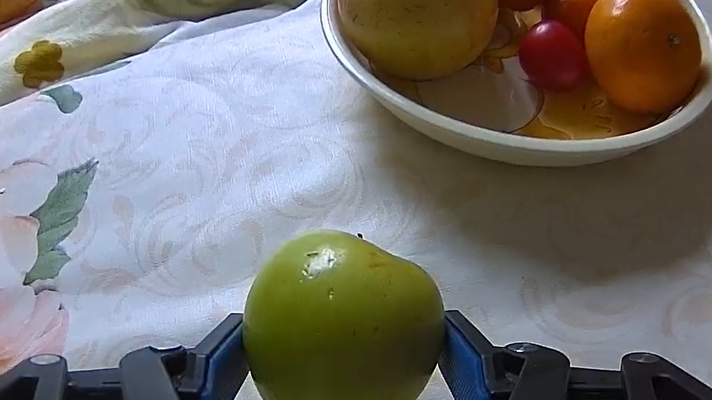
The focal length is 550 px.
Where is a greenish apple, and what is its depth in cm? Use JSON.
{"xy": [343, 322], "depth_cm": 11.5}
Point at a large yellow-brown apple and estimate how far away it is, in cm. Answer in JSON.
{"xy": [417, 2], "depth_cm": 20.2}
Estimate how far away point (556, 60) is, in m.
0.224
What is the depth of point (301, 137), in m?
0.245
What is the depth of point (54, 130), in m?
0.272
